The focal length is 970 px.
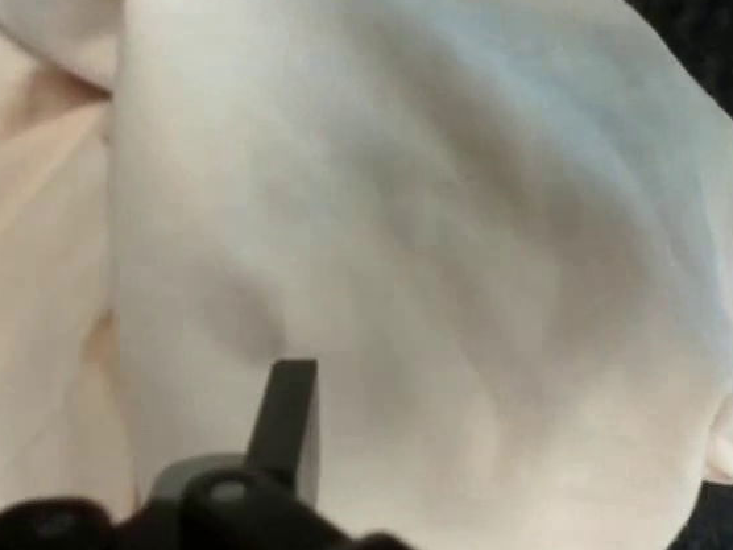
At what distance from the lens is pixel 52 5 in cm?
19.6

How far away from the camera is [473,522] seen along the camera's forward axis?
0.663 ft

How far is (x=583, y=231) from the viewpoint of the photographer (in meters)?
0.189

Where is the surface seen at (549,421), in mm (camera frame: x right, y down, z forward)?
(38, 30, 199)

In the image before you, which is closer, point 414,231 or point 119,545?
point 119,545

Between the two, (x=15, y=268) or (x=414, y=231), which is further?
(x=15, y=268)

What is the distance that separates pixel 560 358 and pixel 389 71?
0.220 ft

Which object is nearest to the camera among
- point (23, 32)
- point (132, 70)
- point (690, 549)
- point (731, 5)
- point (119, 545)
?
point (119, 545)

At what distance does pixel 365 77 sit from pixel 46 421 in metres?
0.101

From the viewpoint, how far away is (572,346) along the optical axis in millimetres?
195

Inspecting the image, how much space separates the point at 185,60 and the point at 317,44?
24 millimetres

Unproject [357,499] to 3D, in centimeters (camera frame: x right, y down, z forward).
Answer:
(-0.2, 4.5, 19.6)

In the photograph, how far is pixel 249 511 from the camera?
11.2 centimetres

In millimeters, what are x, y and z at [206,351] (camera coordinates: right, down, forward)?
(-31, 15, 186)

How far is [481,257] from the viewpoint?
19.1 centimetres

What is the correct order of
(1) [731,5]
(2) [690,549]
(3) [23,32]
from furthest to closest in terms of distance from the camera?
(2) [690,549], (1) [731,5], (3) [23,32]

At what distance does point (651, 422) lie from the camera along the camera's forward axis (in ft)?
0.661

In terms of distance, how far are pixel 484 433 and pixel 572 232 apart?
4.5 centimetres

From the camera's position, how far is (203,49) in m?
0.178

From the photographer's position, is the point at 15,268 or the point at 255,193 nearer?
the point at 255,193

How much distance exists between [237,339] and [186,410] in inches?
0.69

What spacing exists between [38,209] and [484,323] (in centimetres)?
9.9

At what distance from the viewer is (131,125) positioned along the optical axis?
0.591ft
